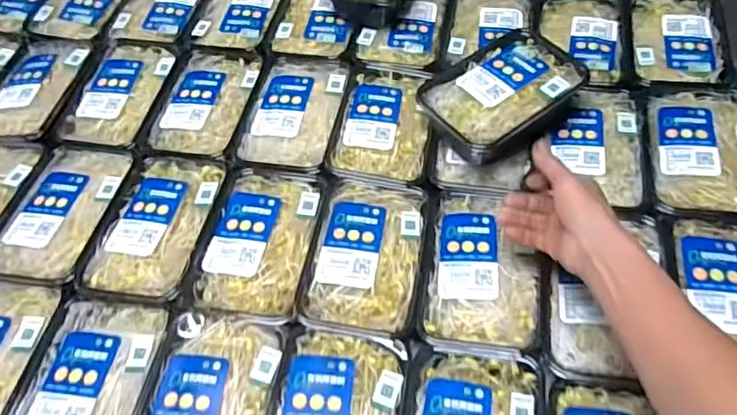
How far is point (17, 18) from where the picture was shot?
0.883 meters

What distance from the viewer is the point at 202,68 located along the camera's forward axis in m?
0.795

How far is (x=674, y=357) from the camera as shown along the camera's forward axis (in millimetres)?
381

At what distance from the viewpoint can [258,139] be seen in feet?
2.378

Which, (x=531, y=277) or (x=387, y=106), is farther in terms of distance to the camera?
(x=387, y=106)

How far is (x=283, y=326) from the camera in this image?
1.951ft

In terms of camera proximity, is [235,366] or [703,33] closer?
[235,366]

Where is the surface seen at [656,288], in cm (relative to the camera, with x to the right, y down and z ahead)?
(20.4, 5.7, 40.8)

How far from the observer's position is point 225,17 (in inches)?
33.26

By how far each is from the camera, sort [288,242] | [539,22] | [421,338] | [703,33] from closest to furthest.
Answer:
[421,338], [288,242], [703,33], [539,22]

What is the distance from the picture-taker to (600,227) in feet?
1.488

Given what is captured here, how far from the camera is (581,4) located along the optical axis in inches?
31.29

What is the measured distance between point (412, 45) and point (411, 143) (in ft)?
0.535

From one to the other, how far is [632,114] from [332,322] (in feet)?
1.381

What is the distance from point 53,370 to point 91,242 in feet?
0.446

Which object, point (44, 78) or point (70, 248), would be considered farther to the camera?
point (44, 78)

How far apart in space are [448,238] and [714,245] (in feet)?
0.872

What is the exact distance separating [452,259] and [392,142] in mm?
166

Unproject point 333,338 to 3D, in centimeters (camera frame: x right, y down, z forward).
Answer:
(-3.2, 12.5, 58.7)

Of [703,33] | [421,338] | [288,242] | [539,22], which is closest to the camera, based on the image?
[421,338]

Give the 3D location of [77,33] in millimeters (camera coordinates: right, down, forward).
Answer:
(-420, -255, 858)

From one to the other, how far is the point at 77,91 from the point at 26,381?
0.379 meters

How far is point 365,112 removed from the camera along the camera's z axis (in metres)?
0.715
